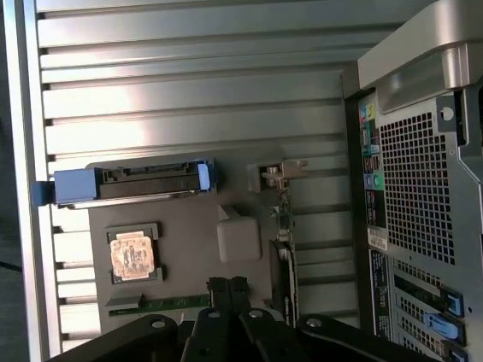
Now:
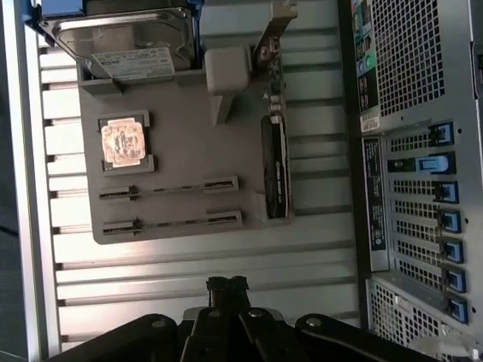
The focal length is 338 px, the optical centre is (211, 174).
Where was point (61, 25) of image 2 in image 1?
[76, 205]
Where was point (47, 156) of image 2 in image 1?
[56, 263]
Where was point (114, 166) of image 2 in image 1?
[123, 279]
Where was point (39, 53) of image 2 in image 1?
[47, 159]
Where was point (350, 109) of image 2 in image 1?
[356, 216]
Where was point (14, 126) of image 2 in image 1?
[23, 234]
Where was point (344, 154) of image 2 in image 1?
[351, 258]
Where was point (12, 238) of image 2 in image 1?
[16, 272]
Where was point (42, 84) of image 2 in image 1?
hidden
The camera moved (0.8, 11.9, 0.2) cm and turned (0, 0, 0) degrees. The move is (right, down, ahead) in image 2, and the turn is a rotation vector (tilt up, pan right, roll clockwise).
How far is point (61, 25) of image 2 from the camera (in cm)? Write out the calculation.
Same point in image 1: (76, 205)
Lens distortion: small
With the camera's turn undone = (76, 205) rotated by (0, 0, 0) degrees = (76, 205)
Parallax in y = 205 - 25 = 180 px
Pixels from centre = 205 - 174 = 31 px
Depth = (focal length * move down - pixels from centre * move ahead) / parallax = (338 * 11.9 - 31 * 0.2) / 180 = (4022.2 - 6.2) / 180 = 4016 / 180 = 22.3 cm
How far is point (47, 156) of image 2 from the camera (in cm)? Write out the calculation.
Same point in image 1: (56, 263)
Lens distortion: small
With the camera's turn undone = (56, 263) rotated by (0, 0, 0) degrees = (56, 263)
Parallax in y = 263 - 156 = 107 px
Pixels from centre = 263 - 174 = 89 px
Depth = (focal length * move down - pixels from centre * move ahead) / parallax = (338 * 11.9 - 89 * 0.2) / 107 = (4022.2 - 17.8) / 107 = 4004.4 / 107 = 37.4 cm
